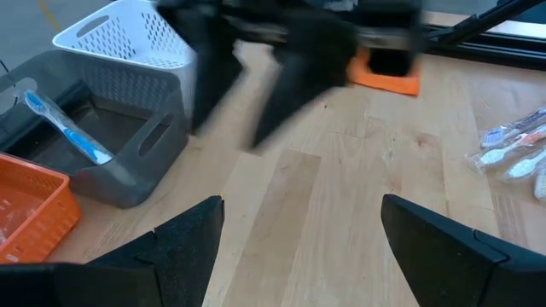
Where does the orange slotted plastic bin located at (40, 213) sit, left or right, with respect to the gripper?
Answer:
left
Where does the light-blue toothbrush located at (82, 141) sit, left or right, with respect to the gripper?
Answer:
left
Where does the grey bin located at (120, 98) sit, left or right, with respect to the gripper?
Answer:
left
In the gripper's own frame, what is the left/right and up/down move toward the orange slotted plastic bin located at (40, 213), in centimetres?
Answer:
left 20.6 cm, down 6.7 cm
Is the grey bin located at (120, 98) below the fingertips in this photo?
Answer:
no
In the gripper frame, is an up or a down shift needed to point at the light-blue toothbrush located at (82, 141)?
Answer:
down
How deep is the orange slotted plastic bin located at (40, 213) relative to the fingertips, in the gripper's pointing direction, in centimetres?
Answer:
approximately 10.0 cm
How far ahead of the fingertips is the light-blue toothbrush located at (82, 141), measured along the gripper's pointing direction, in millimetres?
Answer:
approximately 194 mm
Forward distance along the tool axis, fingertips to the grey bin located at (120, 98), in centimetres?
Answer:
approximately 27.8 cm
